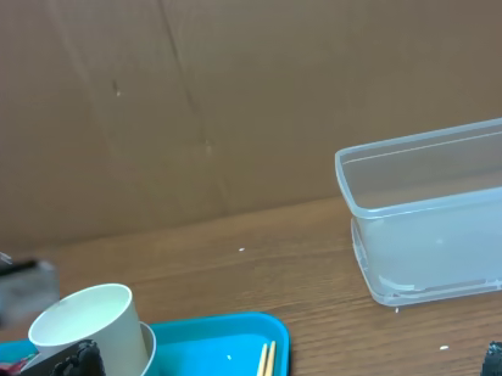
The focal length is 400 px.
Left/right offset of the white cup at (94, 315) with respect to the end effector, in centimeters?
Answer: Approximately 15.6 cm to the left.
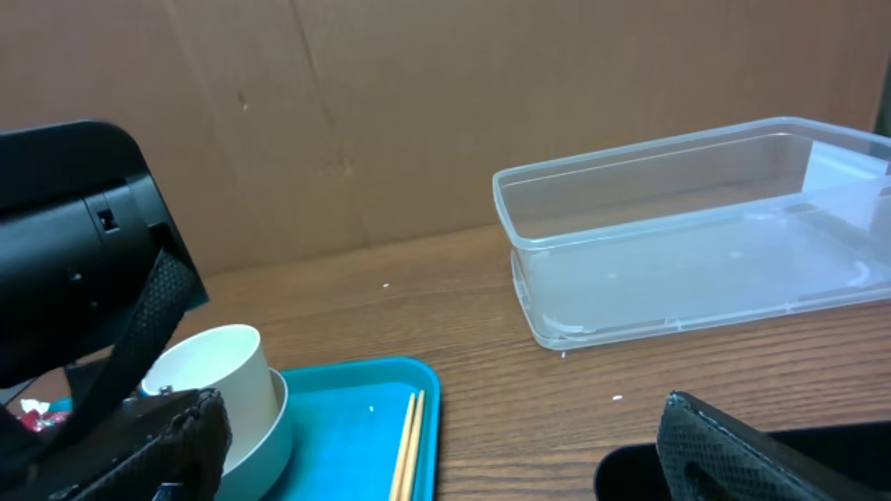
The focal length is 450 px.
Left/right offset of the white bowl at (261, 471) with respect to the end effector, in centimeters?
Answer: Approximately 11.8 cm to the left.
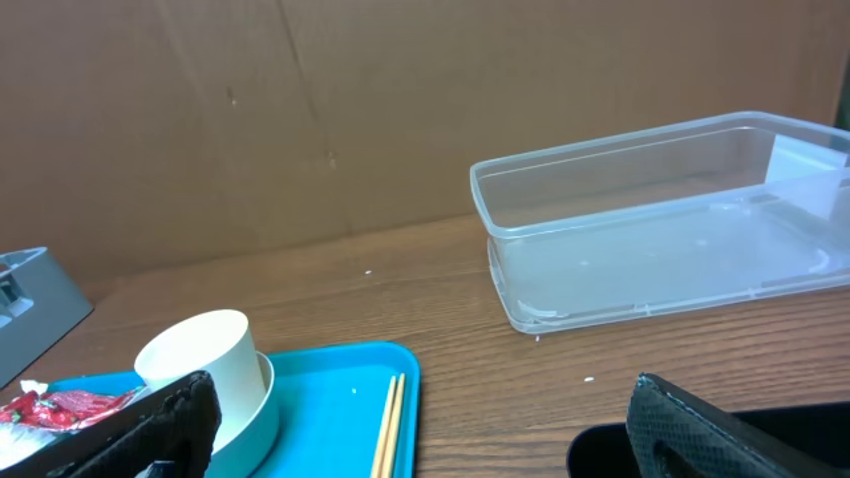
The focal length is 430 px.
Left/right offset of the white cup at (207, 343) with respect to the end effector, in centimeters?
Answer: Approximately 15.7 cm to the left.
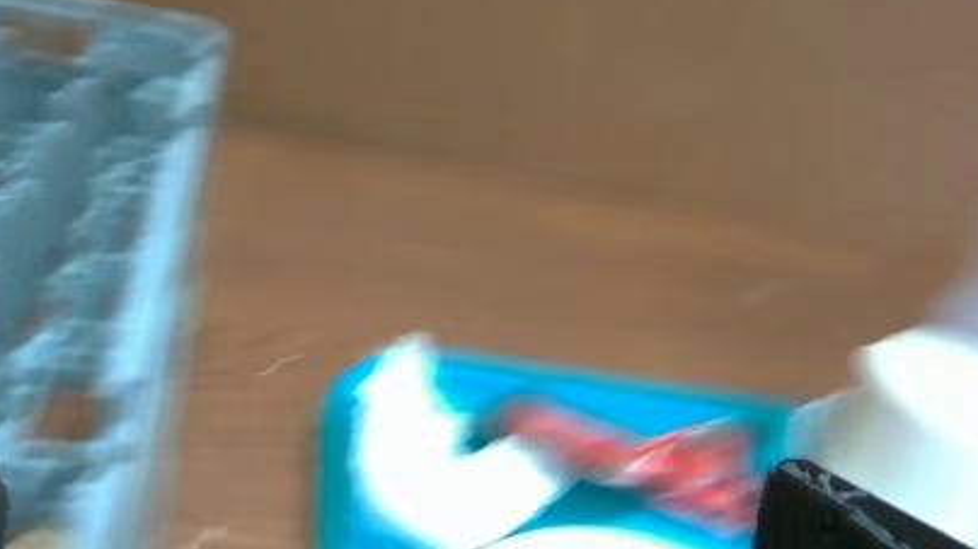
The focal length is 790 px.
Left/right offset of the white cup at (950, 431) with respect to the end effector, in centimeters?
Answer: Approximately 22.0 cm to the right.
